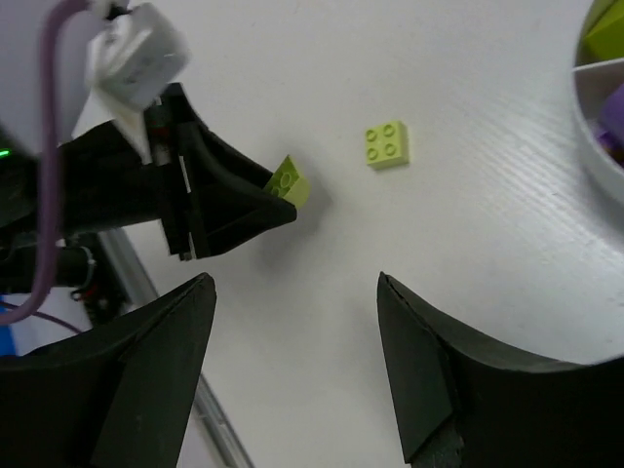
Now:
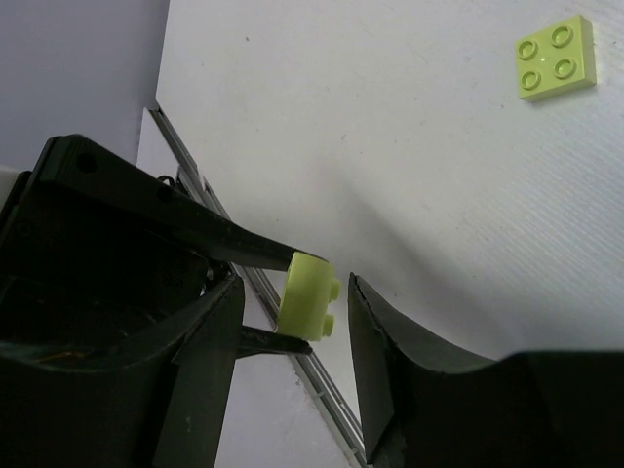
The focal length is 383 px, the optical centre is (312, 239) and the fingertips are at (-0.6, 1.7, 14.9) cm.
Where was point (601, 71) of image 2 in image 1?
[411, 155]
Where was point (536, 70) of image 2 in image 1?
[375, 148]
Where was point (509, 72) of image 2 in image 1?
[363, 149]
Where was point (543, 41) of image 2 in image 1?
[379, 131]
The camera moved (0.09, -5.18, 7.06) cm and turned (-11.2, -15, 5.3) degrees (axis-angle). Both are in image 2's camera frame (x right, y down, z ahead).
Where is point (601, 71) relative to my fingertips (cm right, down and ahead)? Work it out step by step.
Same point in image 1: (411, 155)
Lens distortion: small
Without the rotation = (411, 155) rotated by (11.2, 15, -5.3) degrees = (527, 40)
Disparity in x = 527 - 601 = -74 px
Pixels from centre = 527 - 312 = 215 px
Depth = (focal length × move right - pixels from centre × move ahead) / disparity = (383 × 0.09 - 215 × 7.06) / (-74) = (34.47 - 1517.9) / (-74) = -1483.43 / (-74) = 20.0 cm
Right of the camera ≈ 15.3 cm
Down from the camera ≈ -8.9 cm
Offset = (right, down, depth) - fingertips = (15.3, -8.9, 20.0) - (-0.6, 1.7, 14.9) = (15.9, -10.6, 5.1) cm
Would the fingertips close on that exact spot? no
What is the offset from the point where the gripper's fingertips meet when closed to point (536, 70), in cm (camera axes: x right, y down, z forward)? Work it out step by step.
Same point in image 1: (375, 148)
Lens distortion: small
Without the rotation = (375, 148) rotated by (11.2, 15, -5.3) degrees = (480, 40)
Disparity in x = 480 - 536 = -56 px
Pixels from centre = 480 - 312 = 168 px
Depth = (focal length × move right - pixels from centre × move ahead) / disparity = (383 × 0.09 - 168 × 7.06) / (-56) = (34.47 - 1186.08) / (-56) = -1151.61 / (-56) = 20.6 cm
Right of the camera ≈ 12.2 cm
Down from the camera ≈ -9.3 cm
Offset = (right, down, depth) - fingertips = (12.2, -9.3, 20.6) - (-0.6, 1.7, 14.9) = (12.8, -11.0, 5.7) cm
Would the fingertips close on that exact spot? no
